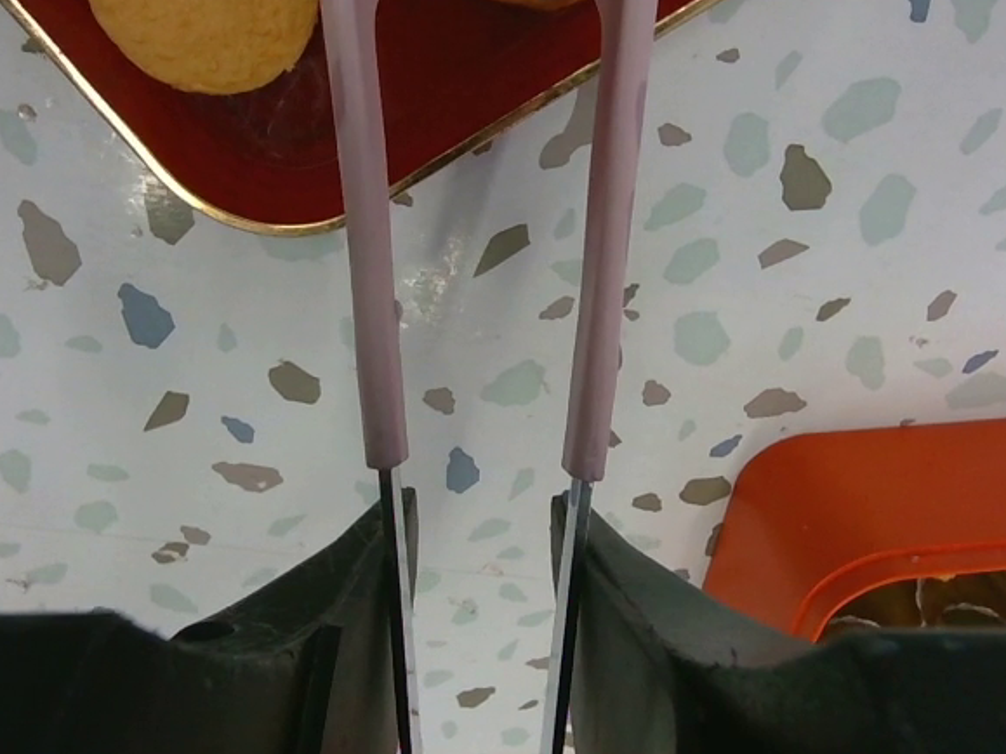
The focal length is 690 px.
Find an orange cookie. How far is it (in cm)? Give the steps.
Position in the image: (216, 40)
Edge pixels: (113, 40), (308, 40)
Size in the image = 308 - 113 = 195 px
True size: about 3.6 cm
Distance = focal length * true size / size in the image = 690 * 3.6 / 195 = 12.7 cm
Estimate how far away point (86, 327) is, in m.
0.18
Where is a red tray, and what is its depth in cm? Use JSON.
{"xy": [469, 65], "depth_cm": 14.4}
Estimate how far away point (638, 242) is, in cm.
18.0
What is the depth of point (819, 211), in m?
0.18
